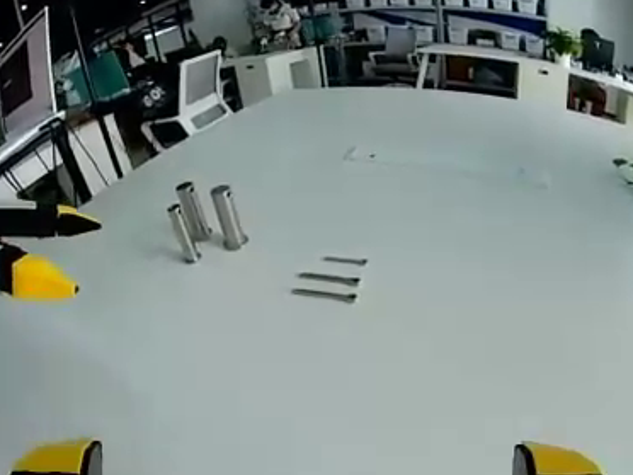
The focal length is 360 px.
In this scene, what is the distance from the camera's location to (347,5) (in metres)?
5.205

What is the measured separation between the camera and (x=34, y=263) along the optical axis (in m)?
0.161

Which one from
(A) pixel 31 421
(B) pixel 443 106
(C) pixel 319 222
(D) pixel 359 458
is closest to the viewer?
(D) pixel 359 458

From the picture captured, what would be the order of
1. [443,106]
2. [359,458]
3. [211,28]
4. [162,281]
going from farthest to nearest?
[211,28], [443,106], [162,281], [359,458]

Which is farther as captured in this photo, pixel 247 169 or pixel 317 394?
pixel 247 169

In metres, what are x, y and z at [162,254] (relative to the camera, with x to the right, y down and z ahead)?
(-0.171, 0.016, 0.375)

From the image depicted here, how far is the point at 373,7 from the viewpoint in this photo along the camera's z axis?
505.3cm

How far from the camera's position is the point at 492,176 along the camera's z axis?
0.443 metres

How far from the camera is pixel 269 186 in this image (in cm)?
48.2

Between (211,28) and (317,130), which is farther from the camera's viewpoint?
(211,28)

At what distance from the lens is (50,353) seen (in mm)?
261

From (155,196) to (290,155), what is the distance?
0.224 m

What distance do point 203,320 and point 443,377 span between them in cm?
18.9

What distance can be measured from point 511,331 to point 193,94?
6.684ft

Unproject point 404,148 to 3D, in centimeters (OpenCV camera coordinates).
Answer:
(13.8, -14.1, 54.5)

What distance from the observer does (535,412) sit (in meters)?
0.172

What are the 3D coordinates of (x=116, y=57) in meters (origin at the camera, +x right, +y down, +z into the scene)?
(-0.981, -0.969, 1.473)

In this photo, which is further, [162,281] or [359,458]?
[162,281]

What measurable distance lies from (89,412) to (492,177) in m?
0.511

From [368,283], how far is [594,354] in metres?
0.194

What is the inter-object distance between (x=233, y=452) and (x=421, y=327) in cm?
15.3

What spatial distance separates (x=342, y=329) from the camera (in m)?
0.253

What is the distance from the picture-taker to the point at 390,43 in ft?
16.953
